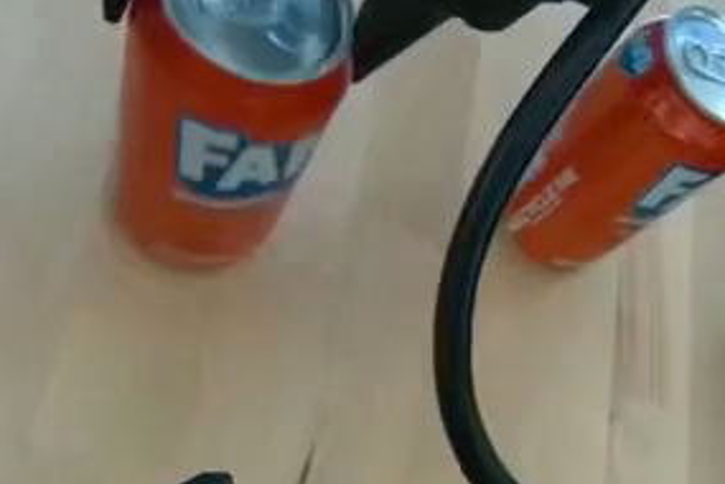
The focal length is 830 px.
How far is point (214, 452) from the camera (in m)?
0.305
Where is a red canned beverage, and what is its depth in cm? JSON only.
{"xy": [672, 110], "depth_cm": 29.5}
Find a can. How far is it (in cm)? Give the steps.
Position in the image: (237, 8)
Edges: (123, 88), (339, 98)
Size in pixels = sqrt((339 - 123)**2 + (98 - 88)**2) = 216 px
Actual size ~ 6.3 cm
Depth = focal length * actual size / size in pixels = 830 * 6.3 / 216 = 24.2 cm
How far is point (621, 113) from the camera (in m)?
0.308
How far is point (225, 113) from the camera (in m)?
0.229
